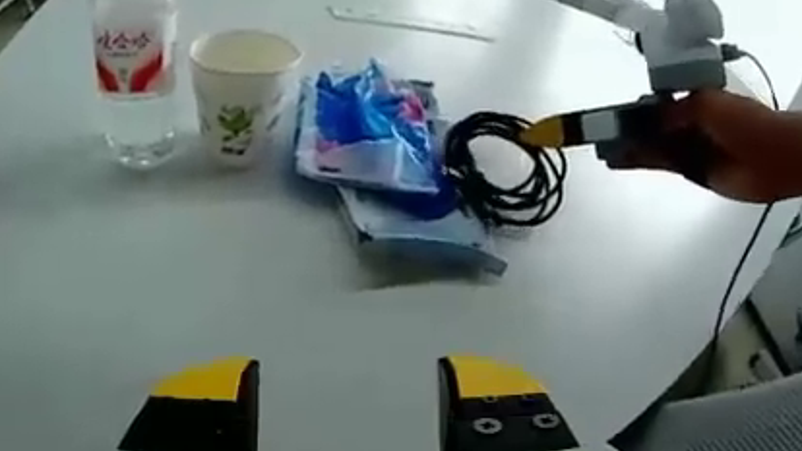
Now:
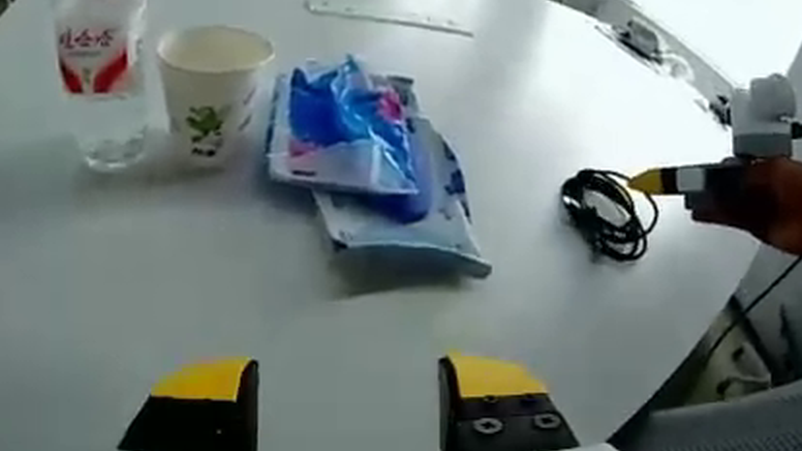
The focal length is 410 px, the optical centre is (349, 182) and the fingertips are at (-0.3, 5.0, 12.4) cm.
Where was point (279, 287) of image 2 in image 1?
[301, 280]
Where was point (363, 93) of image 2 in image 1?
[386, 97]
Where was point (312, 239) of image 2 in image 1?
[336, 232]
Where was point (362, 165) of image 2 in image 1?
[385, 162]
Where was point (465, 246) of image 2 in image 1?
[483, 243]
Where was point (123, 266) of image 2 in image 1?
[152, 257]
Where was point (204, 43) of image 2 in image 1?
[234, 46]
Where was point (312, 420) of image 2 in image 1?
[327, 408]
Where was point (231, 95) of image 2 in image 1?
[260, 96]
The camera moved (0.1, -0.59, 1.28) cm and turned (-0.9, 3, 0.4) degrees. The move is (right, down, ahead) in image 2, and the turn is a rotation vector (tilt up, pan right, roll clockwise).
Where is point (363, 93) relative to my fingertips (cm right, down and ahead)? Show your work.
In image 1: (386, 97)
Lens distortion: small
Without the rotation = (386, 97) rotated by (0.9, -3, -0.4) degrees = (364, 90)
Parallax in y = 90 - 93 = -3 px, too small to triangulate
Estimated depth ≈ 34.3 cm
Right of the camera ≈ 1.2 cm
Down from the camera ≈ -7.6 cm
From the fingertips = (right, down, depth) - fingertips = (1.2, -7.6, 34.3) - (-0.3, 5.0, 12.4) = (1.5, -12.6, 21.9) cm
If I closed now, would that point be between the fingertips? no
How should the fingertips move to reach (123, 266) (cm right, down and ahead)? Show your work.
In image 1: (152, 257)
Lens distortion: too large to triangulate
Estimated depth ≈ 19.9 cm
Right of the camera ≈ -12.5 cm
Down from the camera ≈ 4.6 cm
From the fingertips = (right, down, depth) - fingertips = (-12.5, 4.6, 19.9) - (-0.3, 5.0, 12.4) = (-12.2, -0.4, 7.5) cm
If I closed now, would that point be between the fingertips? no
